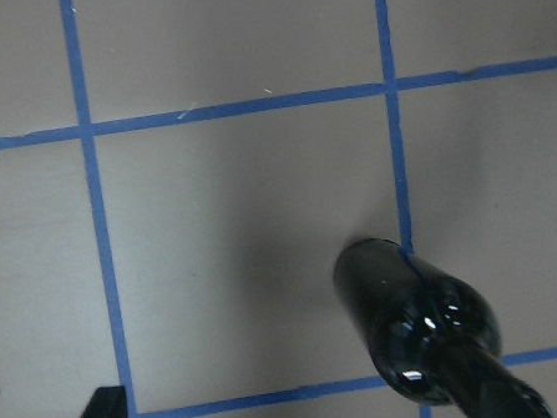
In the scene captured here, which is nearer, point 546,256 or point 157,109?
point 157,109

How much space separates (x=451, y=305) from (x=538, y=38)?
26.5cm

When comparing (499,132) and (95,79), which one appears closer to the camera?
(95,79)

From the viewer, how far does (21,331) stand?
18.09 inches

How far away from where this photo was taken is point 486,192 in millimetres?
476

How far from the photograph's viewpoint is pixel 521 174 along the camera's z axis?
477mm

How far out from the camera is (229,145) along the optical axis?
45.5 centimetres

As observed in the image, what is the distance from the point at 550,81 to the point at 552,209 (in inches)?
4.05

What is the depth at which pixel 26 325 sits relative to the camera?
459 mm

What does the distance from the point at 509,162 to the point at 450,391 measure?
0.255m

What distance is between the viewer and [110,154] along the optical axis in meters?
0.448

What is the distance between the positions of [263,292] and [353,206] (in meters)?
0.101

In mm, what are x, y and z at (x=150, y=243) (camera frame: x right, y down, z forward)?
(-103, 28, 459)

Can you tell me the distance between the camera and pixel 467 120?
46.8 cm

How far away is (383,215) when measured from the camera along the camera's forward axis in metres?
0.472

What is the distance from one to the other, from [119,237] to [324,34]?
22.8 centimetres

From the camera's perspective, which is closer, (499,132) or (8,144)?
(8,144)

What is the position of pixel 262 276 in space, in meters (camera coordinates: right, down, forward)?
(-0.013, 0.054, 0.470)

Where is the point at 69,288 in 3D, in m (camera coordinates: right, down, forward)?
(-0.168, 0.064, 0.459)

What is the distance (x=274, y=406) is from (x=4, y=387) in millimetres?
221

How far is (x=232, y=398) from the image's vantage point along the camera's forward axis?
481 mm
